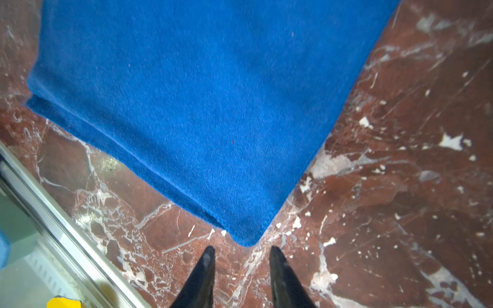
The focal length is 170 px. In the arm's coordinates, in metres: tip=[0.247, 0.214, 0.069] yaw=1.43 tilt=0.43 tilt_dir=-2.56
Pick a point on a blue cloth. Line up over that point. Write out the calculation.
Blue cloth: pixel (206, 90)
Where the gripper would land: (257, 208)
Error right in the image ≈ -0.041 m
Error up in the image ≈ 0.091 m
Image right, in the arm's axes = (cos(yaw), sin(yaw)) = (cos(1.43), sin(1.43)) = (0.140, 0.990)
Image up, in the arm's axes = (-sin(yaw), cos(yaw)) = (-0.990, 0.140)
Move = error right × image right + error up × image up = -0.041 × (0.140, 0.990) + 0.091 × (-0.990, 0.140) = (-0.096, -0.028) m
New position = tip + move = (0.247, 0.214) + (-0.096, -0.028) = (0.151, 0.186) m
Distance to move = √((-0.096)² + (-0.028)²) = 0.100 m
Lined up to begin with (within 0.02 m)? 0.100 ≥ 0.02, so no
